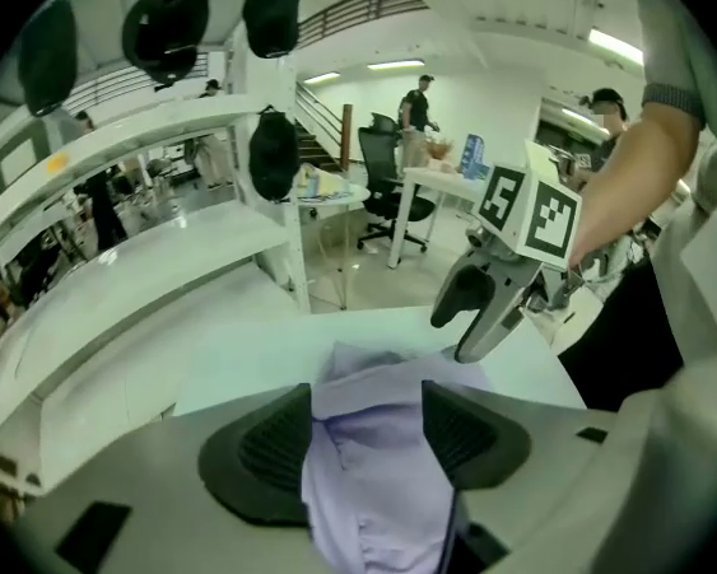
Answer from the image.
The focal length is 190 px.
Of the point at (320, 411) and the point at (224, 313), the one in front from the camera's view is the point at (320, 411).
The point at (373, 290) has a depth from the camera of 1.342m.
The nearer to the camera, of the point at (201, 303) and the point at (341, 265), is the point at (201, 303).
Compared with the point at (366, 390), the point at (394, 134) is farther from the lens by 1.261m.
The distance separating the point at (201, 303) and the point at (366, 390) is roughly 1.128m.
